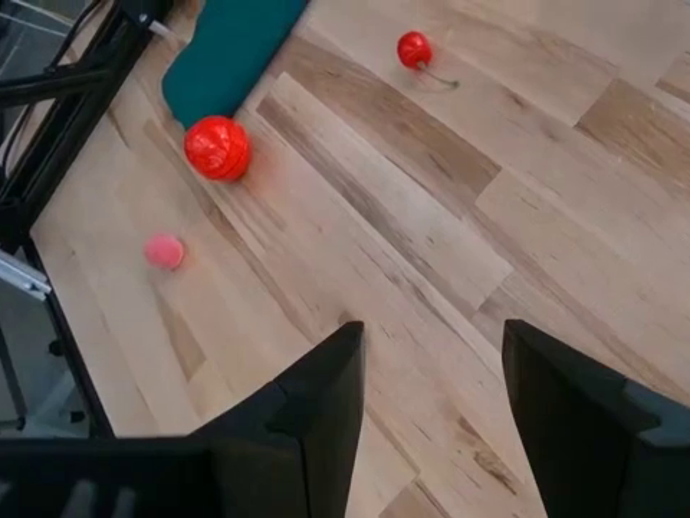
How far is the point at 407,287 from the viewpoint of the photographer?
307 millimetres

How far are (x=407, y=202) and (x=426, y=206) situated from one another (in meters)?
0.015

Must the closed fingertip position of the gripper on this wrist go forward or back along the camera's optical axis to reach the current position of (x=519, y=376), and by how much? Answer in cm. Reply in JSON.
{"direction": "back", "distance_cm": 1.8}

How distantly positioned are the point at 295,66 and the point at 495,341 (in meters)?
0.289

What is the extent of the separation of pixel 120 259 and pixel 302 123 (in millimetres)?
249

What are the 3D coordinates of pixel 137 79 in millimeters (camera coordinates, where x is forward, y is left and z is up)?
(547, 231, 201)

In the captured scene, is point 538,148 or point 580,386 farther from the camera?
point 538,148

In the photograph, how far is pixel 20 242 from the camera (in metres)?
0.619

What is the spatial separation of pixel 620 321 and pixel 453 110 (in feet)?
0.563

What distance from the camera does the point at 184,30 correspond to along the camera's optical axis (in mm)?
511

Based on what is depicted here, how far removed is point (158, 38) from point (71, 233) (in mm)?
241

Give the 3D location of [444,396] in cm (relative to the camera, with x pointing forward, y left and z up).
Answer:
(27.9, -6.1, -8.4)

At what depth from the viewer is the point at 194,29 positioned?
48.6 centimetres

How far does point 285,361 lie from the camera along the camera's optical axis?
0.357 meters

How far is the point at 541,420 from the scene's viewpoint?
79 millimetres

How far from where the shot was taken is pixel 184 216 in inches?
17.92

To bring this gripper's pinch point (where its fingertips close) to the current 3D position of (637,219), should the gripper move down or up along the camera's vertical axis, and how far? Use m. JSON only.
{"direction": "up", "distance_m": 0.040}

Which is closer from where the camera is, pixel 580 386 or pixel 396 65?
pixel 580 386

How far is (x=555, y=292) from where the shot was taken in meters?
0.253

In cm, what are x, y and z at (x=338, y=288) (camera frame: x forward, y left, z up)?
(34.1, 0.4, -2.1)

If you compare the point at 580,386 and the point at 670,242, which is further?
the point at 670,242

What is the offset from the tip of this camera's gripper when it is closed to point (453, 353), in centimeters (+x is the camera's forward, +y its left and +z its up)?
(17.3, -4.5, -3.9)

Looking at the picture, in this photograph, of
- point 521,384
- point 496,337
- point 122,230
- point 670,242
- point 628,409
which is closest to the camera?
point 628,409

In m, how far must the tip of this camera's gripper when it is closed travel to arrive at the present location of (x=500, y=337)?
0.175

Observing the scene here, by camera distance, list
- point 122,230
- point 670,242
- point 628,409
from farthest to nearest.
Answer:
point 122,230
point 670,242
point 628,409

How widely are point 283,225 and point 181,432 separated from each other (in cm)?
19.5

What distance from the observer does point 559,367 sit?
75 millimetres
